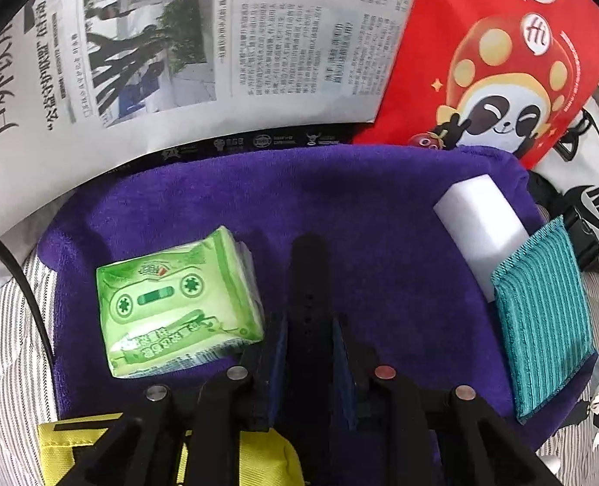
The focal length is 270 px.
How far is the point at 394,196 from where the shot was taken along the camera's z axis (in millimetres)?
165

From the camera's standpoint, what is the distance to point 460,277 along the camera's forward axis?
15.0 cm

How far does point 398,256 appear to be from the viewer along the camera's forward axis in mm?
151

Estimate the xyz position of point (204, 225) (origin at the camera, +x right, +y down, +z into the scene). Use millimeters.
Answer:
(-50, -10, 136)

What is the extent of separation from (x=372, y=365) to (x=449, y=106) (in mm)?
163

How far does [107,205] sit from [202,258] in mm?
68

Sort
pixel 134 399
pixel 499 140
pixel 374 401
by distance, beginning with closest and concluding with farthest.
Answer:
pixel 374 401, pixel 134 399, pixel 499 140

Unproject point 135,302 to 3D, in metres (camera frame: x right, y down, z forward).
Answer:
(-0.066, 0.023, 0.091)

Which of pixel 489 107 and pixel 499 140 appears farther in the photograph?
pixel 499 140

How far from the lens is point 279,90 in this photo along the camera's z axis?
118 millimetres

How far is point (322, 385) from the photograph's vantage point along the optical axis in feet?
0.361

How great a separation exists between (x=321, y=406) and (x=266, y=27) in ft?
0.567

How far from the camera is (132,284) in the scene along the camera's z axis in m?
0.094

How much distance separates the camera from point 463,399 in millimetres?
57

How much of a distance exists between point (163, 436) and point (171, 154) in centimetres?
13.1

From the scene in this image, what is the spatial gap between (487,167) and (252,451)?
0.234 m

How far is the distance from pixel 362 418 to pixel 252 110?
13.9cm

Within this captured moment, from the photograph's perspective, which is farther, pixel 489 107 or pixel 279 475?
pixel 489 107

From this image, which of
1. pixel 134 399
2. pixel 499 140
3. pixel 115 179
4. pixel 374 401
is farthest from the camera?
pixel 499 140

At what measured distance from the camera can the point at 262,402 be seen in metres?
0.068

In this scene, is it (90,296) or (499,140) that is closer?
(90,296)

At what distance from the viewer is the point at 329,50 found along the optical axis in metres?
0.105

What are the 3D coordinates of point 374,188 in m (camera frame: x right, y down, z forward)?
(0.047, -0.035, 0.160)
